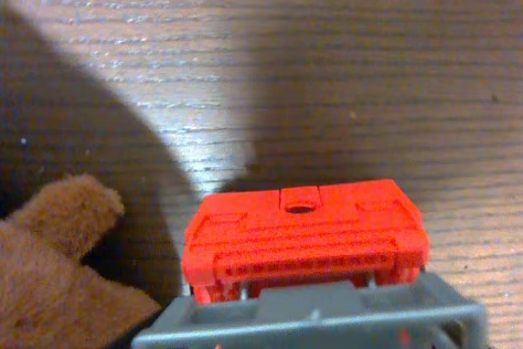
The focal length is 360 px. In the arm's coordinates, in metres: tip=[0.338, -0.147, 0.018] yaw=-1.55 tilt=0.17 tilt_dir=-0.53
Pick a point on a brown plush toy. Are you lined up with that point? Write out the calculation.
Brown plush toy: at (40, 313)
Spot straight below the gripper: (292, 272)
Gap right in the picture ≈ -0.059 m
Gap up in the picture ≈ 0.013 m, ignoring height (the point only appears below the landing spot because of the viewpoint)
Picture right, in the arm's axes = (cos(yaw), sin(yaw)) = (cos(-1.55), sin(-1.55)) = (0.021, -1.000)
Picture up, in the arm's axes = (-sin(yaw), cos(yaw)) = (1.000, 0.021)
Move = gap right * picture right + gap up * picture up = -0.059 * (0.021, -1.000) + 0.013 * (1.000, 0.021) = (0.012, 0.059) m
New position = tip + move = (0.338, -0.147) + (0.012, 0.059) = (0.350, -0.088) m
Distance to move = sqrt(0.012^2 + 0.059^2) = 0.060 m
Lined up (within 0.02 m)? 0.060 >= 0.02, so no
